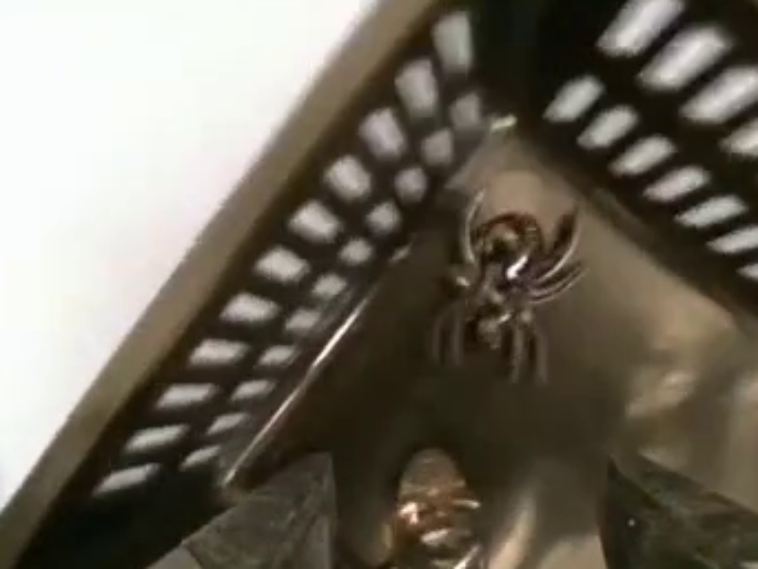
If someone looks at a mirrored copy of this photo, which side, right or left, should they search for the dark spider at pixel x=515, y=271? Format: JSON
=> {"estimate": "left"}
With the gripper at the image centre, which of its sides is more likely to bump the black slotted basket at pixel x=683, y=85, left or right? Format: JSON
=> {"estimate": "right"}
